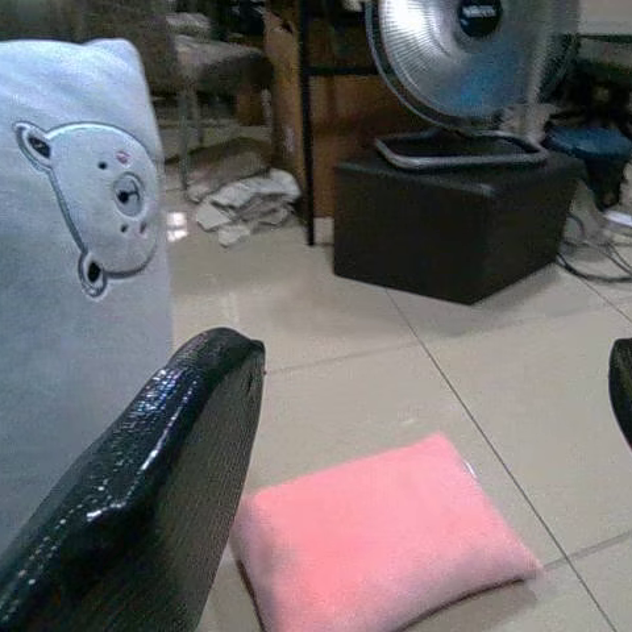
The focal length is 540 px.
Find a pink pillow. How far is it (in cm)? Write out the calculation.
Pixel: (378, 532)
Edge pixels: (247, 586), (496, 507)
Size in the image = sqrt((496 - 247)^2 + (586 - 507)^2) = 261 px
True size: about 33.1 cm
Distance = focal length * true size / size in the image = 540 * 33.1 / 261 = 68.5 cm
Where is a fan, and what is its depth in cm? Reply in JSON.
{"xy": [470, 53], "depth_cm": 110.5}
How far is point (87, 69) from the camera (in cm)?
27.9
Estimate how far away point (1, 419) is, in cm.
23.4
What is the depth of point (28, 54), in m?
0.25
